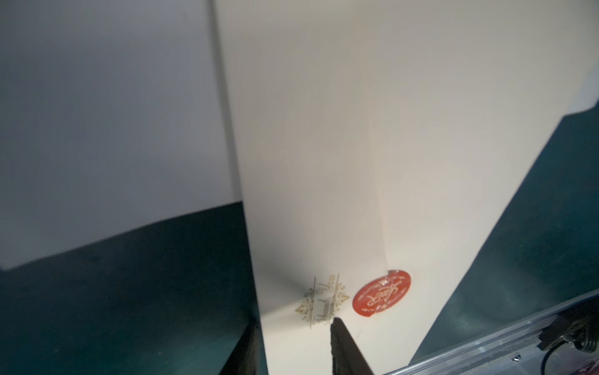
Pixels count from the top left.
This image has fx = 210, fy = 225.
- the orange wax seal offset above or below gripper aim (wrist camera): 0.004 m up
- the orange wax seal left or right of hand: right
- gripper advance to level with the orange wax seal: 0.011 m
